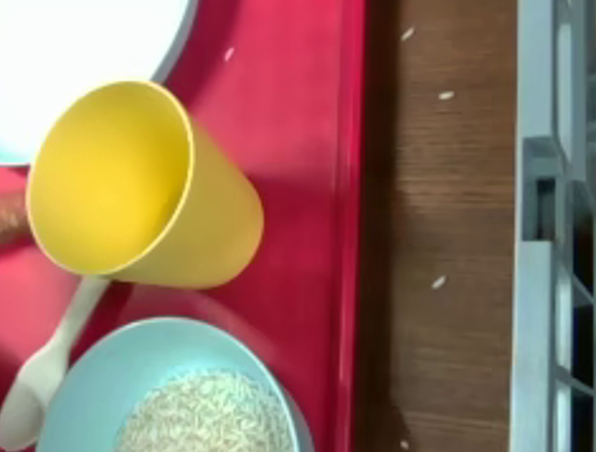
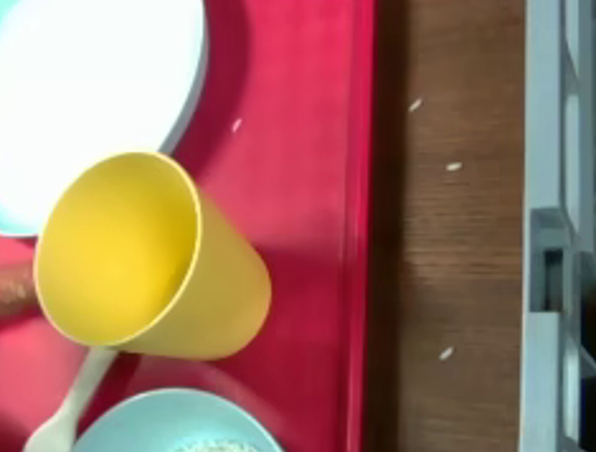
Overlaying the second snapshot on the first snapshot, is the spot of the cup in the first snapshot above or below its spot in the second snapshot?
above
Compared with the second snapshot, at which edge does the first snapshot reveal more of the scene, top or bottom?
bottom
